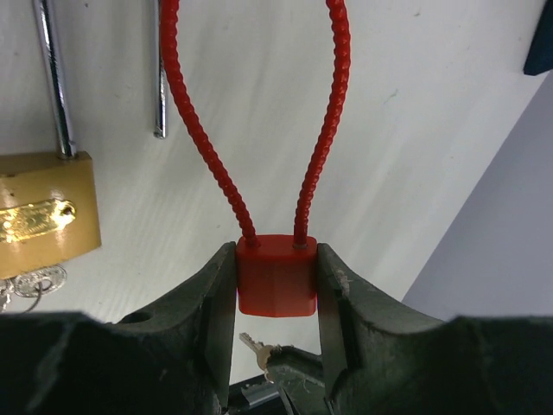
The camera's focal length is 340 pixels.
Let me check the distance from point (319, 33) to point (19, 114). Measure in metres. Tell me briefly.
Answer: It's about 0.152 metres.
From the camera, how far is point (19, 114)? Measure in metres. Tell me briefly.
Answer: Roughly 0.121 metres from the viewpoint.
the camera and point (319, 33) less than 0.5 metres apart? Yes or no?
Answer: Yes.
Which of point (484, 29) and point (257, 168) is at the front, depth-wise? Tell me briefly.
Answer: Point (257, 168), it seems.
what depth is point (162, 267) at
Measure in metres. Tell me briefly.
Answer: It's about 0.201 metres away.
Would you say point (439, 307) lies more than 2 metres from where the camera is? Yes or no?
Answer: No.
